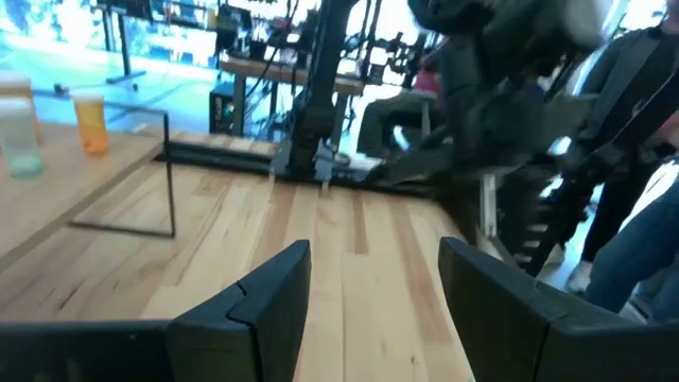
| point x=508, y=72 distance from viewpoint | 287 mm |
| larger camera distance point x=476, y=74 or point x=84, y=24 | point x=84, y=24 |
| nearer the camera, point x=31, y=172 or point x=387, y=190 | point x=31, y=172 |
| Euclidean point x=84, y=24–point x=317, y=166 | 4505 mm |
| point x=143, y=69 camera range | 3894 mm |
